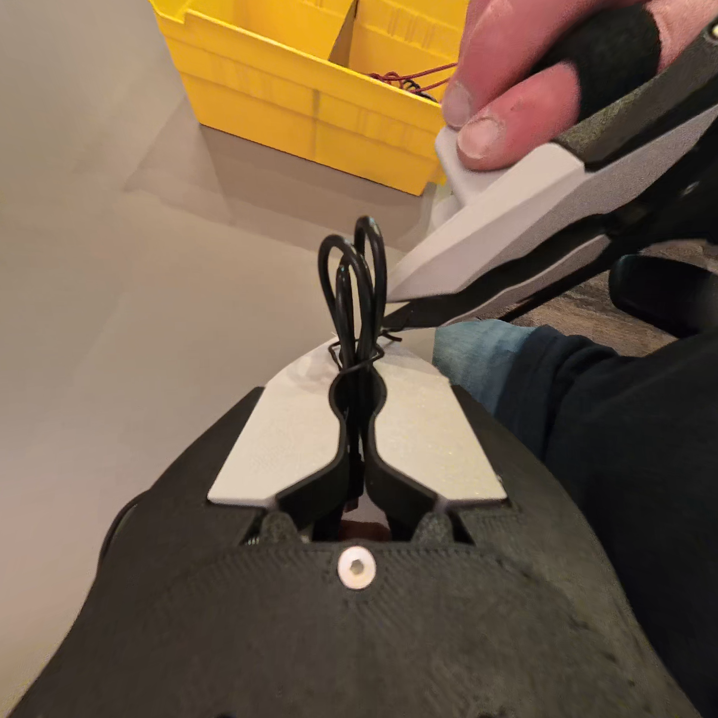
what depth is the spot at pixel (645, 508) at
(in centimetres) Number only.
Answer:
18.8
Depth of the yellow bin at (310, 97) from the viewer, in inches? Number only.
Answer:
11.1
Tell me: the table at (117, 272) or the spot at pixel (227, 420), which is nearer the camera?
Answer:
spot at pixel (227, 420)
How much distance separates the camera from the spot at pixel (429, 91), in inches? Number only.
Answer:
16.4
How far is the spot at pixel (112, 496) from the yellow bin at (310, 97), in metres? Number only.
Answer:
0.372
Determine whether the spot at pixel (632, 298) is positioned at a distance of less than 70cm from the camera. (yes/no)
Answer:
Yes.
